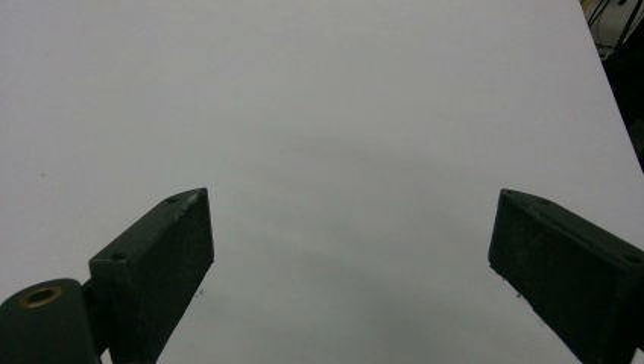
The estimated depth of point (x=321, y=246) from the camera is 5.6 in.
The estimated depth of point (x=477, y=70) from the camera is 8.9 in.
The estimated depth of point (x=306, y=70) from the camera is 8.5 in.
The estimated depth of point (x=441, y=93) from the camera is 8.2 in.
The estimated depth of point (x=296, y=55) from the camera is 8.8 in.
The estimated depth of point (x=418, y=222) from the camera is 6.0 in.
